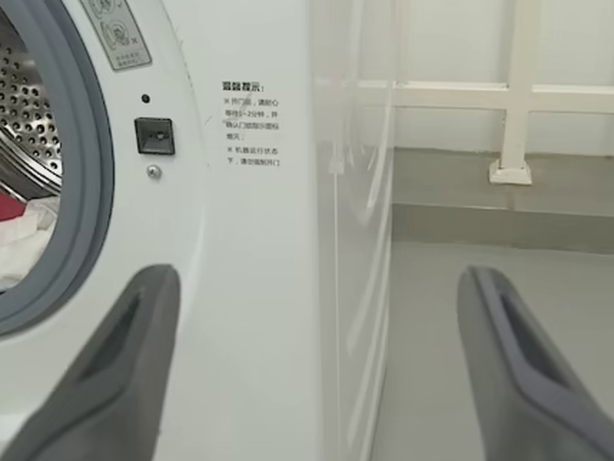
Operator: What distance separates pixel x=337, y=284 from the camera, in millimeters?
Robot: It's about 432 millimeters away.
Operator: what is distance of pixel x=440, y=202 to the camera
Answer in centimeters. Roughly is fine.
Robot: Roughly 110 centimeters.
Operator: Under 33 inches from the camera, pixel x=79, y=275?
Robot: yes
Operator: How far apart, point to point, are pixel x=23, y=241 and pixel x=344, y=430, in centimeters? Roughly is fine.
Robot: 27 centimeters
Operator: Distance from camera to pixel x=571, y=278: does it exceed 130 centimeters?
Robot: no
